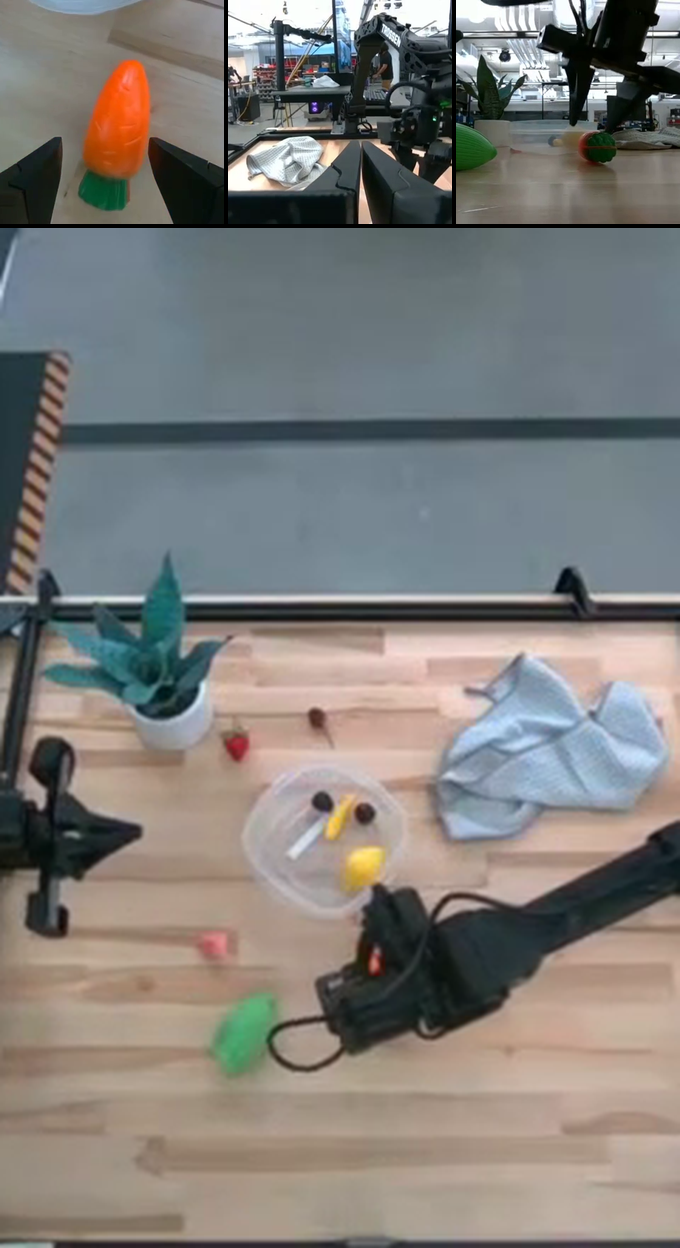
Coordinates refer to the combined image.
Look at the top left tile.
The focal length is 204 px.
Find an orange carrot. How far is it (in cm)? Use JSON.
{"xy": [119, 127], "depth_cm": 10.2}
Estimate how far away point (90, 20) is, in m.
0.150
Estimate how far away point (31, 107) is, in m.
0.162
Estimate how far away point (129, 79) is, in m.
0.106
